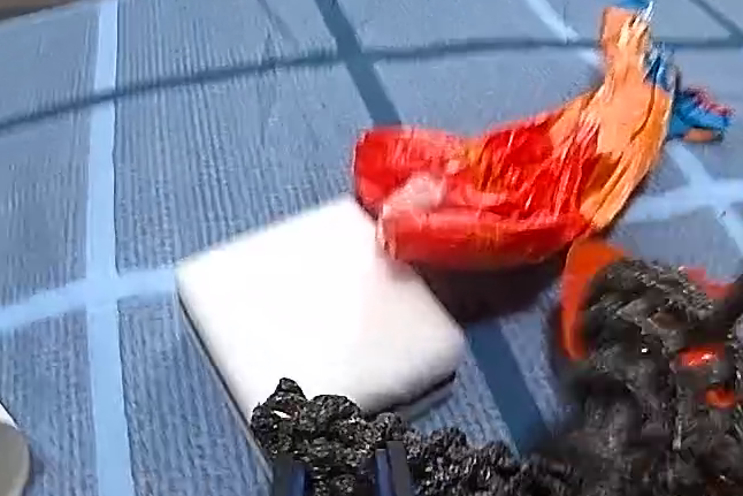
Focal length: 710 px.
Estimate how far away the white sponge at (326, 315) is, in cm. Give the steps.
Actual size ≈ 5.3 cm
Endpoints: (218, 370), (414, 272)
Size in pixels = √((414 - 218)² + (370 - 272)²) = 219 px
Depth = focal length × actual size / size in pixels = 710 × 5.3 / 219 = 17.2 cm
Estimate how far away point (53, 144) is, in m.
0.258
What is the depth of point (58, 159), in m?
0.252
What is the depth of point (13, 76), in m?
0.296
